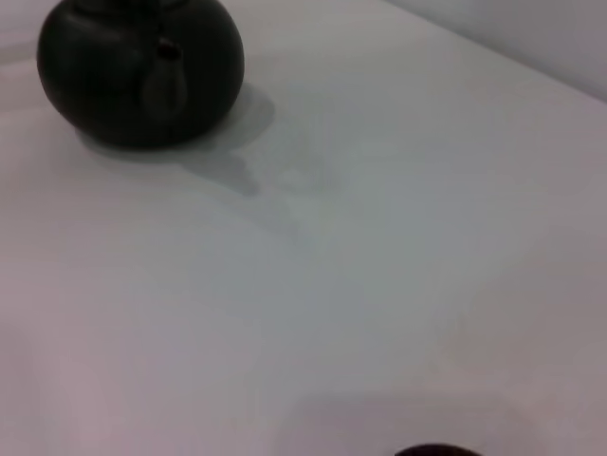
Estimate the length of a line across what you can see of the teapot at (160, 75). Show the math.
Physical span ≈ 12.3 cm
Edges: (39, 75), (243, 75)
Span in pixels = 243 − 39 = 204 px
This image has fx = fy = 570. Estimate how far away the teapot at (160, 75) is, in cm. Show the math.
Depth = focal length × physical span ÷ span in pixels = 570 × 12.3 ÷ 204 = 34.4 cm
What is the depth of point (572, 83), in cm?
45.7
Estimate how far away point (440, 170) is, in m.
0.355
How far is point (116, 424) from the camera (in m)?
0.223
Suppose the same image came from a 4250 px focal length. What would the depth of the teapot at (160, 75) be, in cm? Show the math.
Depth = focal length × physical span ÷ span in pixels = 4250 × 12.3 ÷ 204 = 256.2 cm
